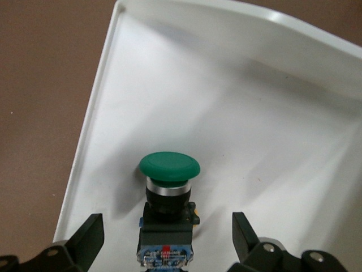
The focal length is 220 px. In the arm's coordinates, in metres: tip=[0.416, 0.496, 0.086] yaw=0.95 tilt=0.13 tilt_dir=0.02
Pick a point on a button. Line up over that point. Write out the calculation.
Button: at (169, 167)
Going straight down, the gripper lands at: (168, 216)
Error right in the image ≈ 0.002 m
Error up in the image ≈ 0.044 m
Image right, in the arm's axes = (cos(yaw), sin(yaw)) = (cos(0.95), sin(0.95)) = (0.582, 0.813)
Image up, in the arm's axes = (-sin(yaw), cos(yaw)) = (-0.813, 0.582)
Move = error right × image right + error up × image up = 0.002 × (0.582, 0.813) + 0.044 × (-0.813, 0.582) = (-0.035, 0.027) m
New position = tip + move = (0.416, 0.496) + (-0.035, 0.027) = (0.381, 0.523) m
Distance to move = √((-0.035)² + 0.027²) = 0.044 m
Lined up to begin with (within 0.02 m)? 0.044 ≥ 0.02, so no
